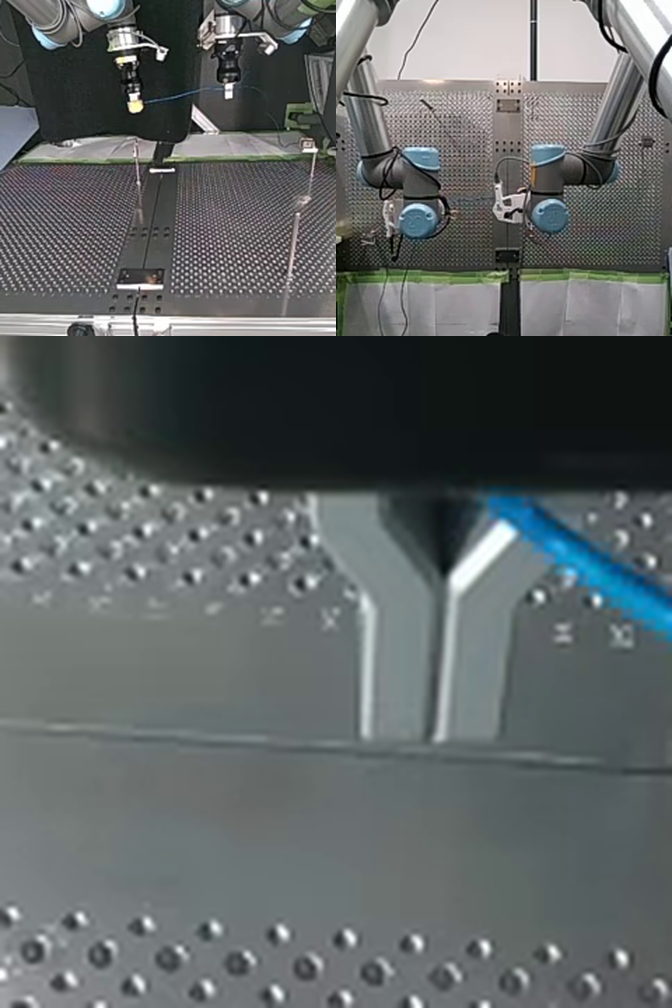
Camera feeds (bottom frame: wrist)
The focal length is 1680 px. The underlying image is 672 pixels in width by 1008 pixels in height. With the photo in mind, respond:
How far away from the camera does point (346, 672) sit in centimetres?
56.2

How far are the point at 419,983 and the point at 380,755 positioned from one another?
8.2 centimetres

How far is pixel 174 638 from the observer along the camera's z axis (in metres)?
0.568

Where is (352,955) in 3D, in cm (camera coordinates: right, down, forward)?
(0.5, 8.3, 49.6)

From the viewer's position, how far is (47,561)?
0.590 m

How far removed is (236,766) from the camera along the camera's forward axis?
21.11 inches

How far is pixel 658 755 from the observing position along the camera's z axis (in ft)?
1.790

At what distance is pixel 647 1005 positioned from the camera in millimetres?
489

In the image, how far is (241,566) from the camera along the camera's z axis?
1.935 ft

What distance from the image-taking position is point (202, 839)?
0.519 metres

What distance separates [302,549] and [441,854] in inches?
5.29

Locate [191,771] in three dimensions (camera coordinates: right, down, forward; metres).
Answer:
(-0.046, 0.032, 0.535)

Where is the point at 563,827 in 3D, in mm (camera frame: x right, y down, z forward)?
(71, 48, 527)

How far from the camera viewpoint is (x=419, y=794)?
0.533 meters
